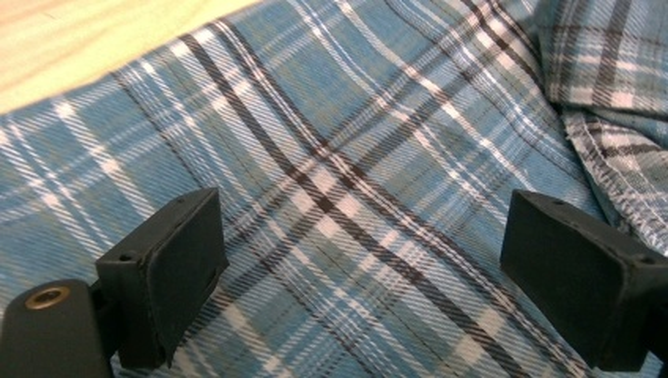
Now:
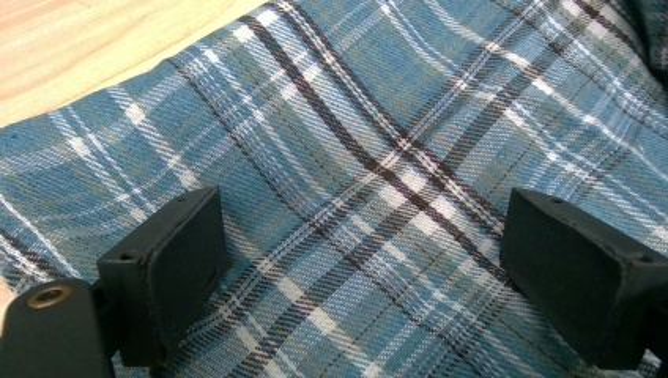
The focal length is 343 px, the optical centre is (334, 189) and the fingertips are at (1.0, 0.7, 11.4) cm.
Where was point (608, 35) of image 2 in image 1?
[515, 66]
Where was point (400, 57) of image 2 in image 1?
[328, 75]
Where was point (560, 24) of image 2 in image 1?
[472, 54]
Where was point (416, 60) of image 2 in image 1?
[343, 78]
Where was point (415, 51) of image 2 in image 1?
[342, 69]
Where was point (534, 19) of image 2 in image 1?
[450, 49]
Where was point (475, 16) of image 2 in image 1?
[399, 41]
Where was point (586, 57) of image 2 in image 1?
[493, 85]
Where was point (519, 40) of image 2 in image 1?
[433, 67]
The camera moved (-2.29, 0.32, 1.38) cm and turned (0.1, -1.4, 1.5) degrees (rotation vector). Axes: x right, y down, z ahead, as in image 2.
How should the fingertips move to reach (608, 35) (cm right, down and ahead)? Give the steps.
In image 1: (515, 66)
Lens distortion: small
Corrected for the turn = (515, 66) rotated by (-0.1, 1.4, -1.5) degrees = (522, 60)
Parallax in x = 522 - 608 = -86 px
Pixels from centre = 522 - 334 = 188 px
Depth = (focal length × move right - pixels from centre × move ahead) / parallax = (343 × (-2.29) - 188 × 1.38) / (-86) = (-785.47 - 259.44) / (-86) = -1044.91 / (-86) = 12.2 cm
Right of the camera ≈ 9.9 cm
Down from the camera ≈ -5.5 cm
From the fingertips = (right, down, depth) - fingertips = (9.9, -5.5, 12.2) - (1.0, 0.7, 11.4) = (8.9, -6.2, 0.8) cm
Is that point where the fingertips would close? no
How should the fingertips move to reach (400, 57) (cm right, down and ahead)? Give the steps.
In image 1: (328, 75)
Lens distortion: small
Corrected for the turn = (328, 75) rotated by (-0.1, 1.4, -1.5) degrees = (333, 76)
Parallax in x = 333 - 400 = -67 px
Pixels from centre = 333 - 334 = -1 px
Depth = (focal length × move right - pixels from centre × move ahead) / parallax = (343 × (-2.29) - (-1) × 1.38) / (-67) = (-785.47 - (-1.38)) / (-67) = -784.09 / (-67) = 11.7 cm
Right of the camera = (x - centre x) × depth / focal length = (400 - 334) × 11.7 / 343 = 2.3 cm
Down from the camera = (y - centre y) × depth / focal length = (57 - 189) × 11.7 / 343 = -4.5 cm
From the fingertips = (right, down, depth) - fingertips = (2.3, -4.5, 11.7) - (1.0, 0.7, 11.4) = (1.3, -5.2, 0.3) cm
Is that point where the fingertips would close? no
